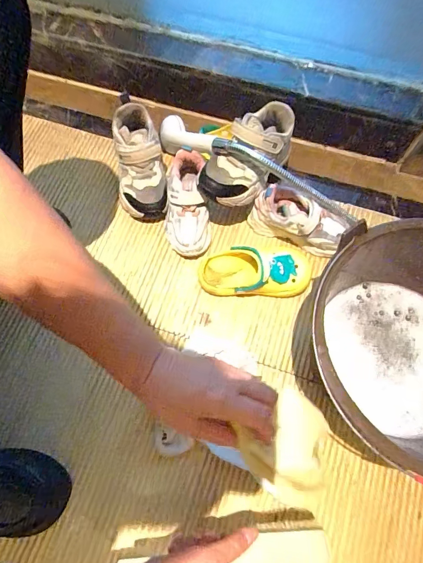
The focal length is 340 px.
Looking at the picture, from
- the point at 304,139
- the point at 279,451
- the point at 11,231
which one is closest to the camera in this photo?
the point at 11,231

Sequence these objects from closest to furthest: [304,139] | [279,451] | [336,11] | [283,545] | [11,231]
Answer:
[11,231] → [279,451] → [283,545] → [336,11] → [304,139]

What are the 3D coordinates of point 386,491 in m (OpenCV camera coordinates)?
(0.240, 0.287, 0.466)

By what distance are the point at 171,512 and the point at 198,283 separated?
32.9 centimetres

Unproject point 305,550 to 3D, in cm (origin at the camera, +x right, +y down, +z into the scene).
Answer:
(10.1, 28.8, 36.4)

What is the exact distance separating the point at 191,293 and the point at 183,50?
44.4 cm

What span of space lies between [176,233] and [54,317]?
30.4cm

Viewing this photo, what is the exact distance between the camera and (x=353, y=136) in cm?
62.4

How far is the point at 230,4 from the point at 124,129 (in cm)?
25.2

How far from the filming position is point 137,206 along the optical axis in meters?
0.579

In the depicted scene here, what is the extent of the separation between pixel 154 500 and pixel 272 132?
56.1cm

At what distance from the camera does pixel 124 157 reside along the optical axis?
0.565 metres

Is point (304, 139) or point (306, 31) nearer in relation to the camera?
point (306, 31)

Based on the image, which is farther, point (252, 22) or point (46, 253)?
point (252, 22)

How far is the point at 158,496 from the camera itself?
0.472 metres

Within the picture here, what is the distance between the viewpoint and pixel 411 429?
437 mm

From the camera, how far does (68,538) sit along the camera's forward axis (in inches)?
17.87

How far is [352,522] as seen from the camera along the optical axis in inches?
18.04

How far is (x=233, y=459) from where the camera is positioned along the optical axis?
18.49 inches

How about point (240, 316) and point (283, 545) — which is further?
point (240, 316)

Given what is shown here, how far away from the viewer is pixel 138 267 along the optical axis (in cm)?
57.6

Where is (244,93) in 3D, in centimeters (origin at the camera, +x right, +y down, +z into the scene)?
(6.0, -34.4, 62.4)

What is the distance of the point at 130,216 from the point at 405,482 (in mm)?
582
